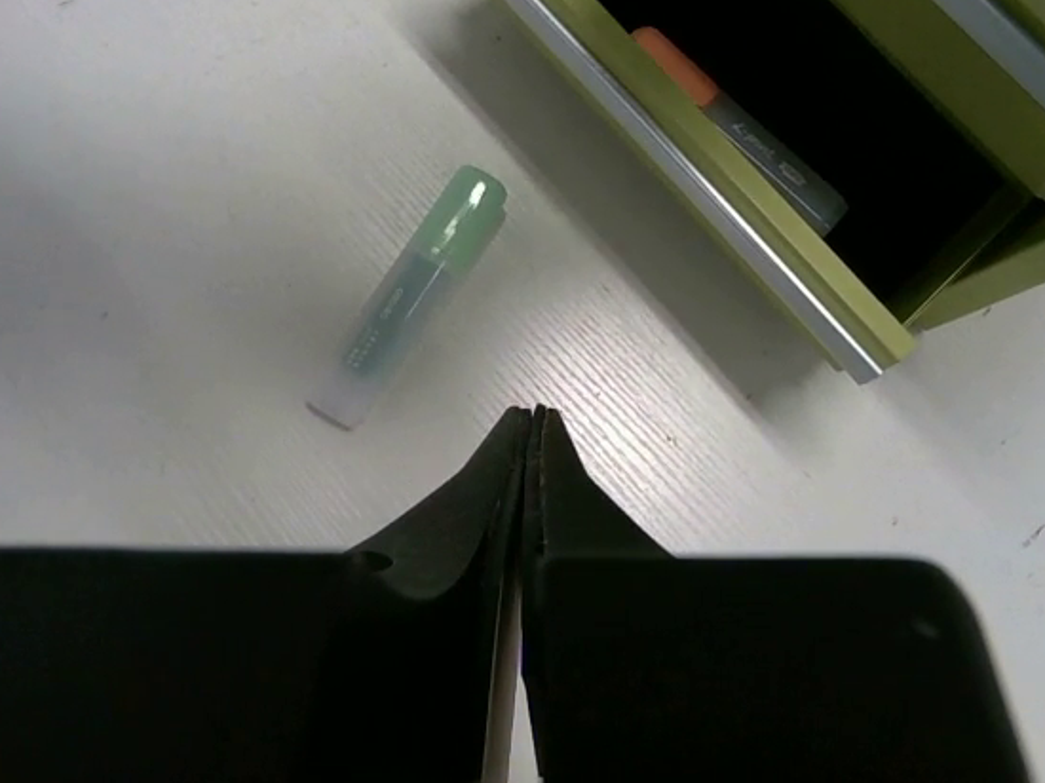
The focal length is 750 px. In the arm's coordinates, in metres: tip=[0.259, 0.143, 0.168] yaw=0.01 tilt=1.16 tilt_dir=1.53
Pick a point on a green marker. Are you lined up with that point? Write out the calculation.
Green marker: at (464, 219)
Where the gripper would land, going straight down: (497, 488)
Offset right in the picture ≈ -0.018 m
Offset up in the picture ≈ 0.106 m
Picture right, in the arm's axes = (cos(yaw), sin(yaw)) = (cos(0.01), sin(0.01)) = (1.000, 0.010)
Picture up, in the arm's axes = (-sin(yaw), cos(yaw)) = (-0.010, 1.000)
Move = offset right * picture right + offset up * picture up = -0.018 * (1.000, 0.010) + 0.106 * (-0.010, 1.000) = (-0.019, 0.106) m
New position = tip + move = (0.259, 0.143) + (-0.019, 0.106) = (0.240, 0.249) m
Length of the move = sqrt((-0.019)^2 + 0.106^2) = 0.108 m
Lined up (within 0.02 m)? 0.108 >= 0.02, so no
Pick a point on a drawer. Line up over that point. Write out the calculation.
Drawer: at (930, 200)
Where the gripper would land, going straight down: (497, 488)
Offset right in the picture ≈ 0.186 m
Offset up in the picture ≈ 0.127 m
Picture right, in the arm's axes = (cos(yaw), sin(yaw)) = (cos(0.01), sin(0.01)) = (1.000, 0.010)
Picture up, in the arm's axes = (-sin(yaw), cos(yaw)) = (-0.010, 1.000)
Move = offset right * picture right + offset up * picture up = 0.186 * (1.000, 0.010) + 0.127 * (-0.010, 1.000) = (0.185, 0.129) m
New position = tip + move = (0.259, 0.143) + (0.185, 0.129) = (0.444, 0.272) m
Length of the move = sqrt(0.185^2 + 0.129^2) = 0.226 m
Lined up already (within 0.02 m)? 0.226 >= 0.02, so no
